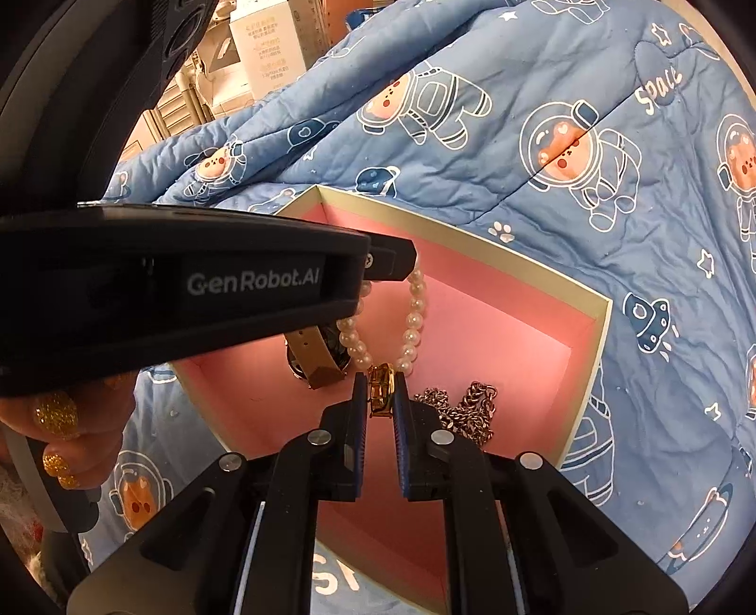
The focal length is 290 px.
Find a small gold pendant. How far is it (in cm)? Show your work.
Pixel: (379, 376)
Opposite edges: (381, 364), (381, 416)
Size in the image = 416 − 364 = 52 px
Actual size ≈ 2.3 cm
Depth = focal length × actual size / size in the image = 290 × 2.3 / 52 = 12.8 cm
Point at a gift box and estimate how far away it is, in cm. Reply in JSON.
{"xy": [508, 323], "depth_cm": 16.2}
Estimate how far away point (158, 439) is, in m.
0.140
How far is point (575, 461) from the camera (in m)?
0.107
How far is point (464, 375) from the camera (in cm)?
14.9
